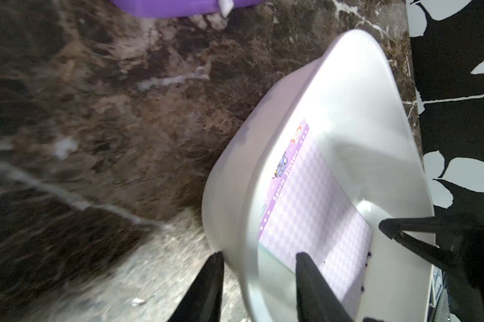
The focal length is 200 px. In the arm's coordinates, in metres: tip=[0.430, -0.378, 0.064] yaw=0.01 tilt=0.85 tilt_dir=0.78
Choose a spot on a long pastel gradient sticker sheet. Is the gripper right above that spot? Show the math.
Long pastel gradient sticker sheet: at (311, 221)
Where the gripper would land: (212, 236)
Offset right in the image ~ 0.096 m
Offset up in the image ~ -0.005 m (measured in the arm's xy plane; from this camera angle, the point appears above the landing spot)
Image right, in the arm's axes = (cos(yaw), sin(yaw)) = (cos(0.01), sin(0.01)) = (1.000, 0.010)
Image up, in the arm's axes = (-sin(yaw), cos(yaw)) = (-0.010, 1.000)
Move = offset right * image right + offset up * image up = 0.096 * (1.000, 0.010) + (-0.005) * (-0.010, 1.000) = (0.096, -0.004) m
Target = tip + move = (0.430, -0.378) + (0.096, -0.004) = (0.526, -0.382) m
Length of the move = sqrt(0.096**2 + (-0.004)**2) = 0.096 m
Lined up (within 0.02 m)? 0.096 >= 0.02, so no
